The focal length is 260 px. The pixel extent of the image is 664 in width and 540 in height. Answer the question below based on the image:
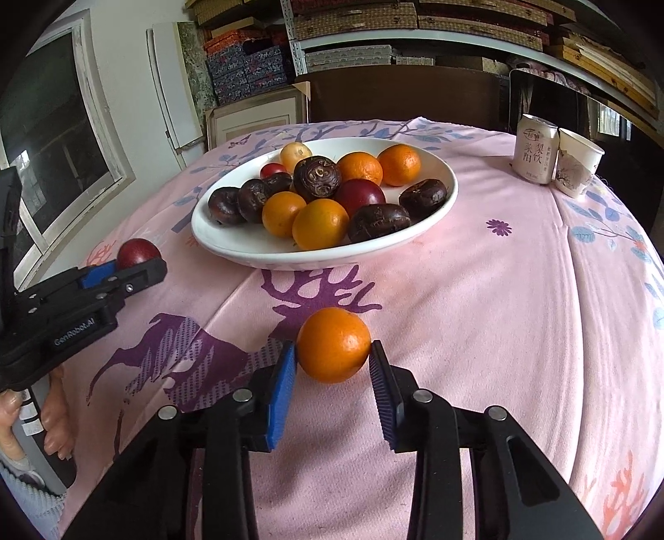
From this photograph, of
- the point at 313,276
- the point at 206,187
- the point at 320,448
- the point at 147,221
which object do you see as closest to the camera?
the point at 320,448

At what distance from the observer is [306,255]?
5.60 inches

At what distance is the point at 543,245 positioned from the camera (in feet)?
0.56

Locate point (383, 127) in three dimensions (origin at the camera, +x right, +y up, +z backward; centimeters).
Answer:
(9.2, 28.8, -40.5)

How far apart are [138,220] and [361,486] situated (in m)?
0.45

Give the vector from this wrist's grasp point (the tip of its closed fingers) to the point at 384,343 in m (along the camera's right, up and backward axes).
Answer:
(0.028, 0.002, -0.012)

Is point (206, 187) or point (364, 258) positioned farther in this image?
point (206, 187)

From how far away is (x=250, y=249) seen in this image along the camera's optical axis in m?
0.20

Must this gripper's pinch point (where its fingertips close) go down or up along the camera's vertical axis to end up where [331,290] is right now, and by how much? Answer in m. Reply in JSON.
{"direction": "up", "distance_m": 0.031}

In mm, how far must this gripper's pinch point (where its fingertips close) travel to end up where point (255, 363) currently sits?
52

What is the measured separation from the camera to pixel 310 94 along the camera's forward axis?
0.94m

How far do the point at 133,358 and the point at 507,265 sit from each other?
30.5cm

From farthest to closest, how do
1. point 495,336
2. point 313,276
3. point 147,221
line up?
point 147,221 > point 313,276 > point 495,336

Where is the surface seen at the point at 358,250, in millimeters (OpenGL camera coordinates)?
(14, 18, -142)

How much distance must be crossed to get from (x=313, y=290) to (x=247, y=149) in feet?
1.42

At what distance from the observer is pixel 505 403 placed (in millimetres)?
102

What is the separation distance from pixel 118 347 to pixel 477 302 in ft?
0.95

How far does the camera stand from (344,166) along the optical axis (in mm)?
210

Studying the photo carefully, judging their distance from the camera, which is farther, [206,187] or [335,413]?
[206,187]

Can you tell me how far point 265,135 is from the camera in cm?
49.9

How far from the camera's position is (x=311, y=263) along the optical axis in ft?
0.49

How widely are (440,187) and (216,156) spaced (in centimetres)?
49.6

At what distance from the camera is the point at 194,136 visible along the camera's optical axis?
1146 mm

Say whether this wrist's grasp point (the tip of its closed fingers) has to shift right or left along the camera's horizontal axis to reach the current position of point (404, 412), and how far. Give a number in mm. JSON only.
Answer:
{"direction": "right", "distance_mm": 21}

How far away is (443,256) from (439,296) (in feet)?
0.13

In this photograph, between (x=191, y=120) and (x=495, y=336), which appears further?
(x=191, y=120)

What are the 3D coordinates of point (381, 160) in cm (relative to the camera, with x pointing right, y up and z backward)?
(4.7, 12.2, -23.2)
